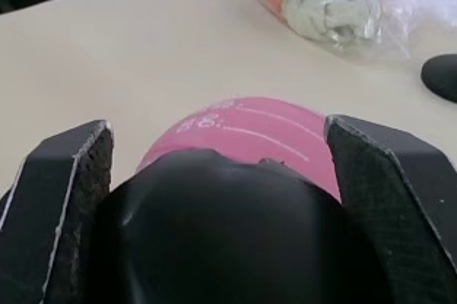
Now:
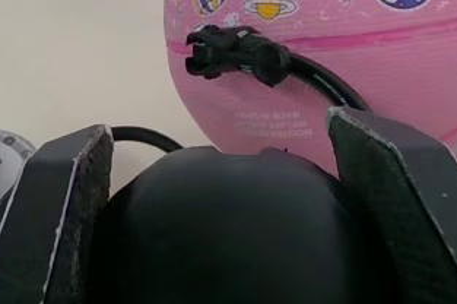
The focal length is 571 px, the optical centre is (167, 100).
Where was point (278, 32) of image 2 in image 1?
hidden
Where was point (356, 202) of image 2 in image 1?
on the gripper
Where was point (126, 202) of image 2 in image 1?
on the gripper
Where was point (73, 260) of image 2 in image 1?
on the gripper
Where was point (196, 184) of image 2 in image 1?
on the gripper
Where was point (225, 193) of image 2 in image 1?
on the gripper
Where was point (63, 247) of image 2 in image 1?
on the gripper
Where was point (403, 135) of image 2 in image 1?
on the gripper
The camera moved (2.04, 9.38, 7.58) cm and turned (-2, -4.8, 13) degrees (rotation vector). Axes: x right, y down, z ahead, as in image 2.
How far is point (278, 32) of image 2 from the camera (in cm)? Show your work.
Same point in image 1: hidden, so can't triangulate
Depth ~ 22.2 cm
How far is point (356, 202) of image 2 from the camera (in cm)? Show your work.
Same point in image 1: it moves with the camera, so can't triangulate
Depth ~ 8.0 cm
